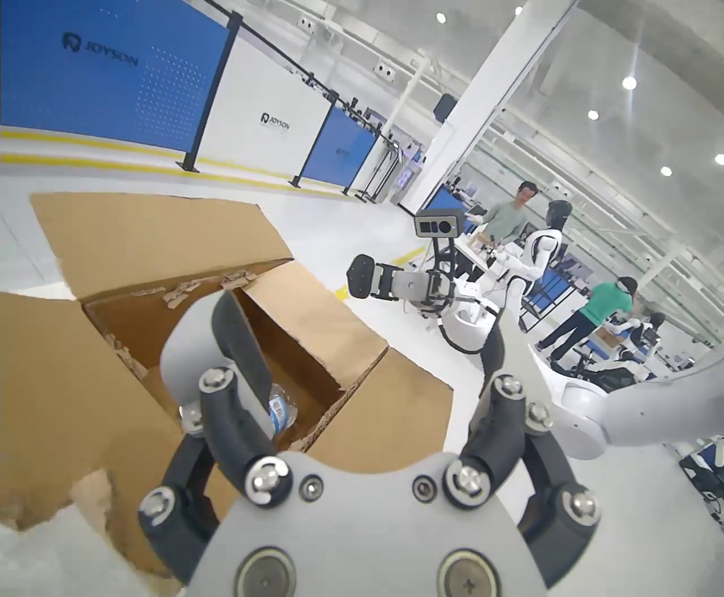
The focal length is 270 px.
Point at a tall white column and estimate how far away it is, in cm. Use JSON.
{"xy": [541, 19], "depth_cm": 346.2}
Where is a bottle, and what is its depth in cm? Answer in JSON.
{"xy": [283, 409], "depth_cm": 37.7}
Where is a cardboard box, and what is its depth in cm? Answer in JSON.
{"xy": [81, 409], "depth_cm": 16.3}
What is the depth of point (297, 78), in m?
2.470
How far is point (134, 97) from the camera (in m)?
1.580
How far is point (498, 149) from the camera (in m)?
6.573
